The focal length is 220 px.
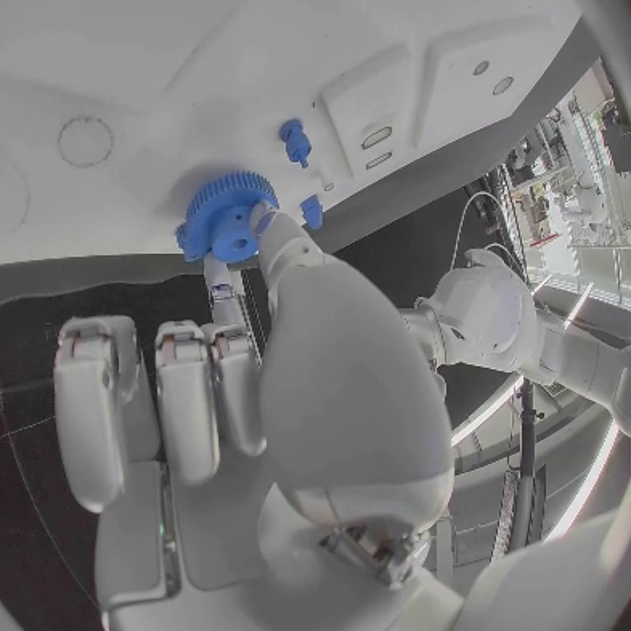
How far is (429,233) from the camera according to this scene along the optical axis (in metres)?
0.82

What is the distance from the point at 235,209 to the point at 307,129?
60 mm

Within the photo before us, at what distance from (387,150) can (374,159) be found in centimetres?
1.4

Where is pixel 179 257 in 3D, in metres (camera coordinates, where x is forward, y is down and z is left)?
(0.193, -0.048, 0.140)

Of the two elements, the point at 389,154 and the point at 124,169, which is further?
the point at 389,154

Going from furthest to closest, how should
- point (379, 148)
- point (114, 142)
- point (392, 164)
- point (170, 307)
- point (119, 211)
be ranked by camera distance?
point (170, 307) > point (392, 164) > point (379, 148) > point (119, 211) > point (114, 142)

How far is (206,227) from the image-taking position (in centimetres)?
12.6

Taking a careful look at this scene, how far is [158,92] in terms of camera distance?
1.78 inches

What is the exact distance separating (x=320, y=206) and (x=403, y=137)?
98 mm

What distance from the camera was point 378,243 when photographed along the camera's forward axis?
0.87 meters

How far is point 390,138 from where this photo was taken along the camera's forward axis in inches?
5.92

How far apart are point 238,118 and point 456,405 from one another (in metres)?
1.40

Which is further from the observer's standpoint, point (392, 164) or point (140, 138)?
point (392, 164)

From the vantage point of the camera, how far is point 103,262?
0.11m

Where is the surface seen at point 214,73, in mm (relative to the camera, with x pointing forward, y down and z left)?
(52, -69, 33)

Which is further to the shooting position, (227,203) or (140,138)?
(227,203)

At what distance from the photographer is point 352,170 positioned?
18.3 cm

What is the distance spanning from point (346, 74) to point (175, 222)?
0.439ft

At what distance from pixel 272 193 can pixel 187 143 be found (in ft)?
0.23

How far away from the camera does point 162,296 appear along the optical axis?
0.61 metres

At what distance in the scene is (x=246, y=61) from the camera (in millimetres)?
54

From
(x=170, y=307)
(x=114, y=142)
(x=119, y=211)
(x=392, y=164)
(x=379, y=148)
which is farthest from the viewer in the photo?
(x=170, y=307)

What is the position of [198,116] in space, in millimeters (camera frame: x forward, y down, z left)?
(66, -66, 46)
